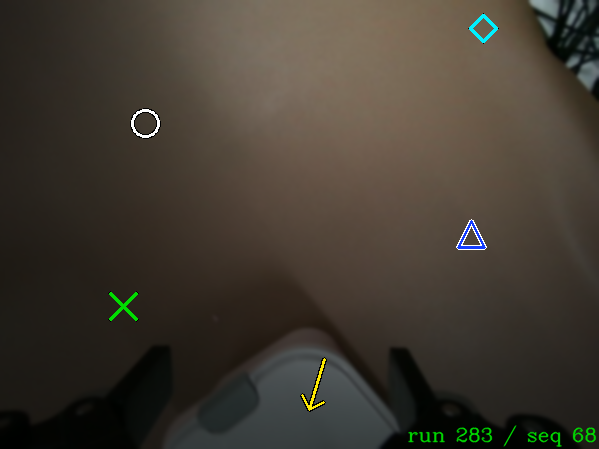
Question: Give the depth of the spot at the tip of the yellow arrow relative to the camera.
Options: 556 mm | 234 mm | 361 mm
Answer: 361 mm

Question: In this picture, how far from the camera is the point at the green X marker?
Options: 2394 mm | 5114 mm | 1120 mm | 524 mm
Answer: 524 mm

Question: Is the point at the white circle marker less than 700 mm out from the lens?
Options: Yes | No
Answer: Yes

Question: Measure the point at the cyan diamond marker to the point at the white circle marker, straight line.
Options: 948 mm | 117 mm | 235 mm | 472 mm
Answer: 472 mm

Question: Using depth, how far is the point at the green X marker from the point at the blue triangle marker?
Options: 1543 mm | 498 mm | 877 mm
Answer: 498 mm

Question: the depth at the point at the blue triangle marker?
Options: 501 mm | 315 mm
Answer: 501 mm

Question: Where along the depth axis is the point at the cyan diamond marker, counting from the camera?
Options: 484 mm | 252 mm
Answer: 484 mm

